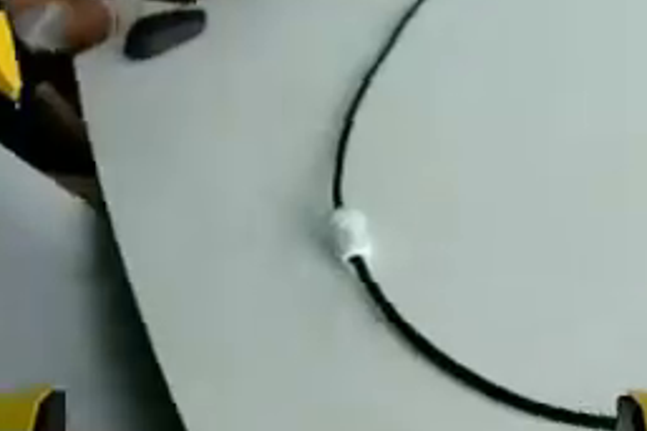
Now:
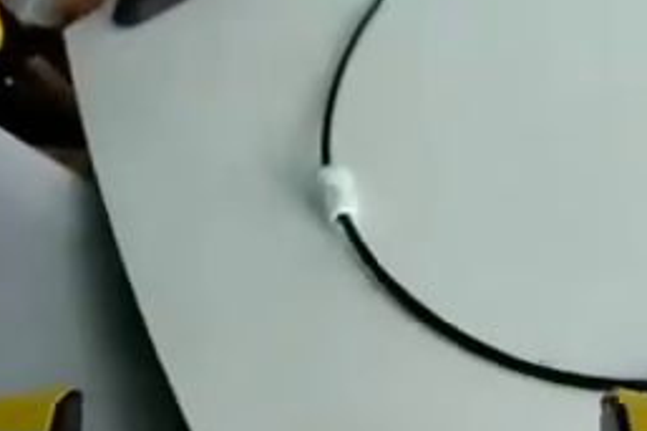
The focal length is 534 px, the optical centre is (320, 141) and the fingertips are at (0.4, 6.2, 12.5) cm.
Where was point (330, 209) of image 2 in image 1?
[342, 250]
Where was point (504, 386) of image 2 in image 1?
[515, 427]
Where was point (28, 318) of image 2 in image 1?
[37, 343]
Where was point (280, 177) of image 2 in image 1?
[293, 218]
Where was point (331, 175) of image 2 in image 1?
[343, 217]
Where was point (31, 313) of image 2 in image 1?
[39, 338]
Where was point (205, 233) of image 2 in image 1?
[215, 268]
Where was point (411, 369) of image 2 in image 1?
[420, 408]
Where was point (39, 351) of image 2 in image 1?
[47, 371]
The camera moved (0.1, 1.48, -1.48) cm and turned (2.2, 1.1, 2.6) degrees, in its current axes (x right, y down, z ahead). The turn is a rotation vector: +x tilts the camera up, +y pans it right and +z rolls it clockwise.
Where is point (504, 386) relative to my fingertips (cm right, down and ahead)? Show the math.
In image 1: (515, 427)
Lens distortion: too large to triangulate
Estimated depth: about 20.3 cm
Right of the camera: about 7.9 cm
Down from the camera: about 10.6 cm
From the fingertips = (right, down, depth) - fingertips = (7.9, 10.6, 20.3) - (0.4, 6.2, 12.5) = (7.5, 4.4, 7.8) cm
If I closed now, would that point be between the fingertips? no
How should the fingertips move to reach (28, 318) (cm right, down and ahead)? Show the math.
In image 1: (37, 343)
Lens distortion: too large to triangulate
Estimated depth: about 26.1 cm
Right of the camera: about -16.7 cm
Down from the camera: about 10.2 cm
From the fingertips = (right, down, depth) - fingertips = (-16.7, 10.2, 26.1) - (0.4, 6.2, 12.5) = (-17.1, 4.0, 13.6) cm
If I closed now, would that point be between the fingertips? no
